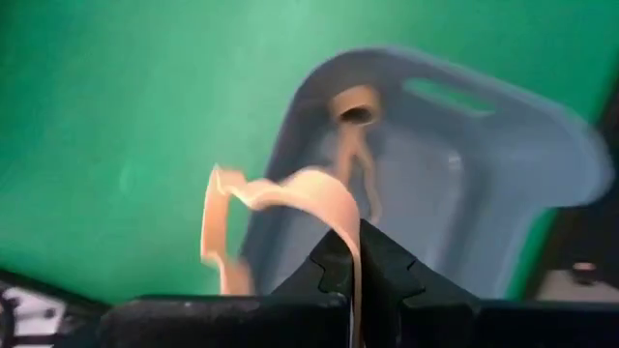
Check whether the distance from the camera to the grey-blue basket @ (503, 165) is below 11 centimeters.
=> Nope
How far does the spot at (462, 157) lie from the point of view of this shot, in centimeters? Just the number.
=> 27.9
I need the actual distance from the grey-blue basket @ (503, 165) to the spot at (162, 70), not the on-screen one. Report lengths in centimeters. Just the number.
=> 29.5
